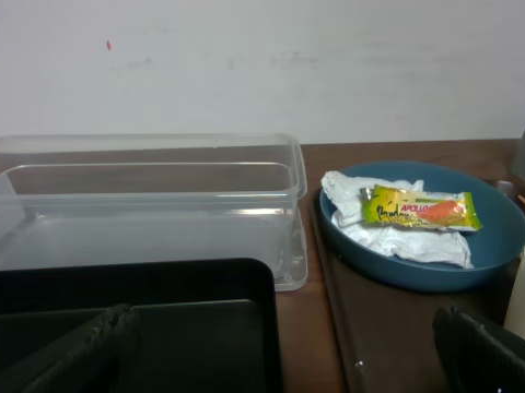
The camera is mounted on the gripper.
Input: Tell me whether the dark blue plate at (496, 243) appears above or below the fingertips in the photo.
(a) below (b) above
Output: b
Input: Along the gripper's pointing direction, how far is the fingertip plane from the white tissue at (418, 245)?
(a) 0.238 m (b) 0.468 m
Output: a
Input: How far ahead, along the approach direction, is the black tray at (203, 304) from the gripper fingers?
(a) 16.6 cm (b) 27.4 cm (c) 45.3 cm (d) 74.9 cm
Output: a
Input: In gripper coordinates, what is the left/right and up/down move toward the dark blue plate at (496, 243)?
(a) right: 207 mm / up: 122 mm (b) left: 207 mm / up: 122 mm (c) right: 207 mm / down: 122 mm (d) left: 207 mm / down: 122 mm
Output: c
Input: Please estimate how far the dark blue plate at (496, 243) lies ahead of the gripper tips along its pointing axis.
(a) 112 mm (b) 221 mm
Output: b
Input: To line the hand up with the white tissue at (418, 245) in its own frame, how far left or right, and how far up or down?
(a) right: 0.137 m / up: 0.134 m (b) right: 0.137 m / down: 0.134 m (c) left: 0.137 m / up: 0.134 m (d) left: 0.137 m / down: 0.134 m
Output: b
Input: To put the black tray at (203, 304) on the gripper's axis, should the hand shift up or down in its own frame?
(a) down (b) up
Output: a
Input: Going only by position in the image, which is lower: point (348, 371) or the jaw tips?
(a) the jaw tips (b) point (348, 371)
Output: b
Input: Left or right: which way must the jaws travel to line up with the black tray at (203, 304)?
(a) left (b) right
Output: a
